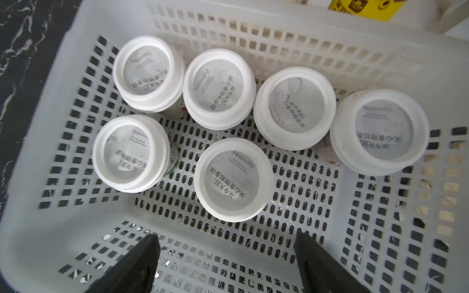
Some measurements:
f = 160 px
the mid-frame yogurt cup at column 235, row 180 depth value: 0.151 metres
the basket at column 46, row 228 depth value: 0.152 metres
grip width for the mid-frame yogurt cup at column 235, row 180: 0.072 metres
